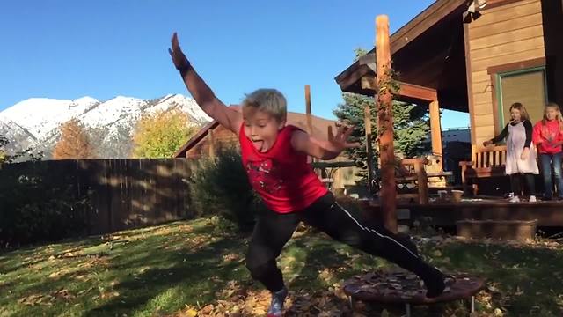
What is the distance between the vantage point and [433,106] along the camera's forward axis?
13.1 meters

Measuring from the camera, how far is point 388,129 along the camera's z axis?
7496 mm

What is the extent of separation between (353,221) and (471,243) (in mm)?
3875

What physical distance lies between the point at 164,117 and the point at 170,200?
4872 centimetres

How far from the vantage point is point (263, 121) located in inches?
140

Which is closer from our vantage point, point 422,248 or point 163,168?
point 422,248

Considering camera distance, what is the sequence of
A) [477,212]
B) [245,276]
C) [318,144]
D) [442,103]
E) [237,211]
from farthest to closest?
[442,103], [237,211], [477,212], [245,276], [318,144]

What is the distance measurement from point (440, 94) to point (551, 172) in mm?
6516

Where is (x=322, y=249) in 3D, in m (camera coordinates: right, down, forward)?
(0.52, 1.15, 7.23)

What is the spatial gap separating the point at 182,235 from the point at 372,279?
679cm

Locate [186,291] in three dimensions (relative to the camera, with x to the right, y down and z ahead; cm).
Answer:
(-95, 133, 573)

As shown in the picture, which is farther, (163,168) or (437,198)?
(163,168)

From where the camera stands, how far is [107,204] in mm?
15352

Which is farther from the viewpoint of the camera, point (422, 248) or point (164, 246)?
point (164, 246)

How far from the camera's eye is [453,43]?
39.3 ft

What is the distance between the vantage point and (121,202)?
15758mm

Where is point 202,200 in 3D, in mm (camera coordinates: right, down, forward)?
(-1481, 786, 10773)

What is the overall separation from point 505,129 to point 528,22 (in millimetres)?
2867

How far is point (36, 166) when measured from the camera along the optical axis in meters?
13.7

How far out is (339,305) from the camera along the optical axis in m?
4.88

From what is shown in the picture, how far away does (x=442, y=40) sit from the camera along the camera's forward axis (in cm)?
1173

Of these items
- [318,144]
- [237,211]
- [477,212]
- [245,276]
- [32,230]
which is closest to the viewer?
[318,144]

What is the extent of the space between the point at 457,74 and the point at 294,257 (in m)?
8.15
